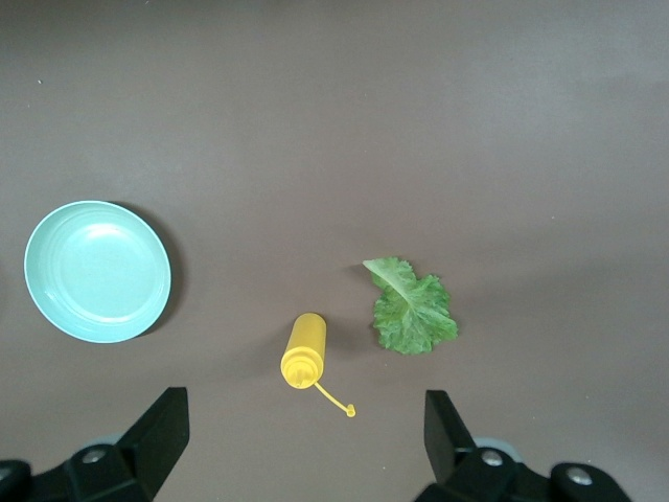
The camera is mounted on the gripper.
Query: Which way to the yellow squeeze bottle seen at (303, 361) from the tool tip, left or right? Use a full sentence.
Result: Relative to my fingers, the yellow squeeze bottle seen at (303, 361) is on my left.
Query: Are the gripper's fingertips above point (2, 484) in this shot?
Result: Yes.
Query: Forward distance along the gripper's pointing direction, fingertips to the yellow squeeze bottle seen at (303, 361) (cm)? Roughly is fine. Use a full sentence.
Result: Along the gripper's pointing direction, the yellow squeeze bottle seen at (303, 361) lies ahead of the fingertips by 27cm.
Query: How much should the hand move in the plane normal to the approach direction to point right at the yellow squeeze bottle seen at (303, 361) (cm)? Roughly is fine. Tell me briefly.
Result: You'd move 2cm to the left and 9cm down.
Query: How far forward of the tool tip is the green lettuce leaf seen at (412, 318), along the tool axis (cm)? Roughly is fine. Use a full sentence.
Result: Only counting the approach direction, the green lettuce leaf seen at (412, 318) is forward of the fingertip plane by 39cm.
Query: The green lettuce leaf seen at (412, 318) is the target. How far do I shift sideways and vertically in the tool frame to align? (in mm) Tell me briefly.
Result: Move the gripper 119mm to the right and 78mm down.
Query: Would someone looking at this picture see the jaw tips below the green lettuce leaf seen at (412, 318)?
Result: Yes.
